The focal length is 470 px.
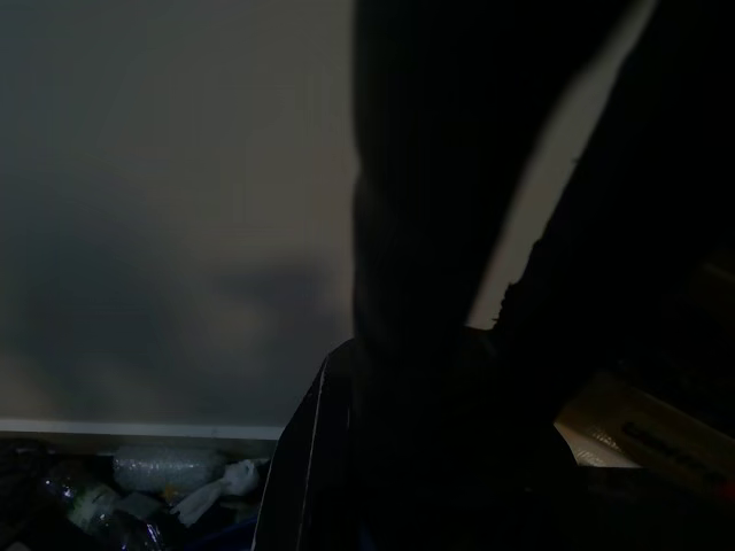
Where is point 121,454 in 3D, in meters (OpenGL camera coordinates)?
(-0.202, -0.152, -0.385)

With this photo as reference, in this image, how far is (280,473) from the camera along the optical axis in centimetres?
6.7

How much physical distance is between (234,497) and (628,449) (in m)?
0.409

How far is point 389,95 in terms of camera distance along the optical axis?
0.076 m

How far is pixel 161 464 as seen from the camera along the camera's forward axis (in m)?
0.383

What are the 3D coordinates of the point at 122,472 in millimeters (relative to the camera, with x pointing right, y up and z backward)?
(-199, -165, -381)

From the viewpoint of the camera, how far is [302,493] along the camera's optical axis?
6.4cm

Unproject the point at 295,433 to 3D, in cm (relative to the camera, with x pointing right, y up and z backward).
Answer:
(-1.1, -2.5, -7.0)

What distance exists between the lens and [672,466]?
19.24 inches

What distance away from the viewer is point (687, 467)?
1.570 feet

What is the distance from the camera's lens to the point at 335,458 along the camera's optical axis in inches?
2.58

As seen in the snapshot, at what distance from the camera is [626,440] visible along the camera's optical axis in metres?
0.500

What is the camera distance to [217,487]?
381 millimetres
